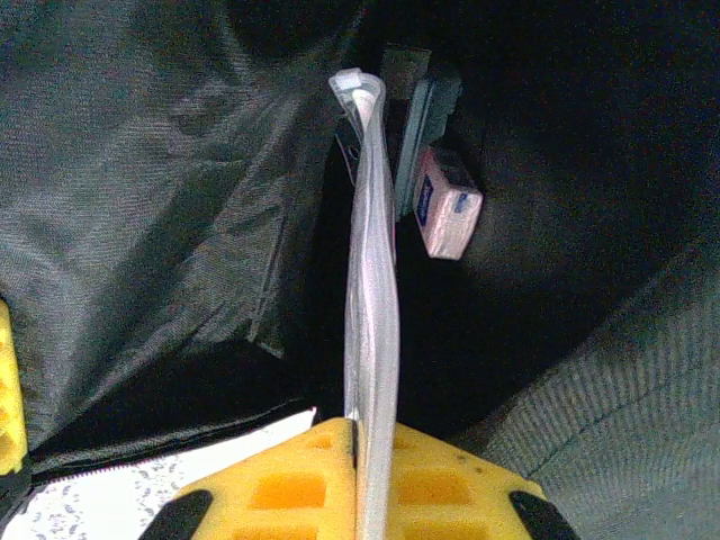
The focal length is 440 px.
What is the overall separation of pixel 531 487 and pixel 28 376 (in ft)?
0.550

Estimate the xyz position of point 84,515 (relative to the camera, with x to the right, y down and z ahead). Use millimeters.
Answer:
(-380, 333, 604)

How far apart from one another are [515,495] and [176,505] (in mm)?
47

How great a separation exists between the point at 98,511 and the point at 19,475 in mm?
578

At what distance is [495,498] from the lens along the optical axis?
0.061 metres

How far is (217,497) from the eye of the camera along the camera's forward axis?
0.062m

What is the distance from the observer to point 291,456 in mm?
74

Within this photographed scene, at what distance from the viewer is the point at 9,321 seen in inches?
5.53

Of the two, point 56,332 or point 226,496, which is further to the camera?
point 56,332

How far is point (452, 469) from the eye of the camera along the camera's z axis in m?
0.070

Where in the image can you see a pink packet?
[447, 203]

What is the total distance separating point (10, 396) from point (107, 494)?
0.584 meters

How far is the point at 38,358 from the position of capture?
0.501ft

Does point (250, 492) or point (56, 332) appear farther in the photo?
point (56, 332)

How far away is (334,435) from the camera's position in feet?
0.267

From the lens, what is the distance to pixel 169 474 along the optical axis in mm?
630

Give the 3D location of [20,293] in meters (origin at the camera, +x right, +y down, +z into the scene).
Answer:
(-0.109, 0.006, 0.140)
